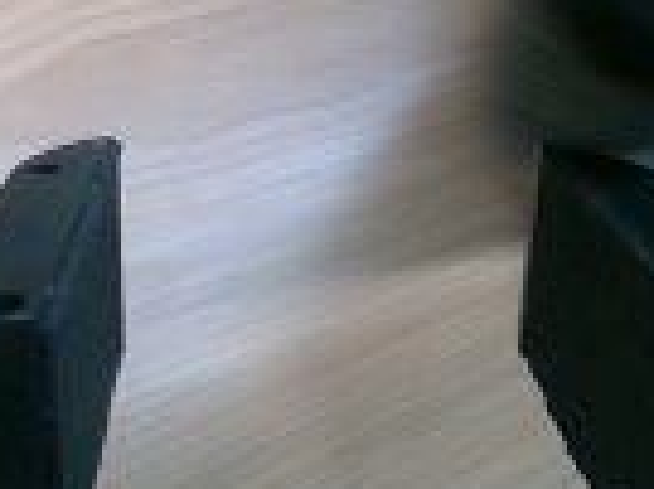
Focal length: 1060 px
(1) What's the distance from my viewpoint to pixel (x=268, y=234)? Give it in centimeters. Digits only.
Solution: 16
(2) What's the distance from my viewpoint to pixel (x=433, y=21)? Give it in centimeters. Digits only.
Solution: 19
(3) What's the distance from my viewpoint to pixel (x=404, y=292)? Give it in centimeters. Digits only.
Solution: 16
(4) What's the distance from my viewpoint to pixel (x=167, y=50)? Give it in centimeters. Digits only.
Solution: 17
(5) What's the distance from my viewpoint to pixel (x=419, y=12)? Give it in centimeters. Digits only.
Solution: 19
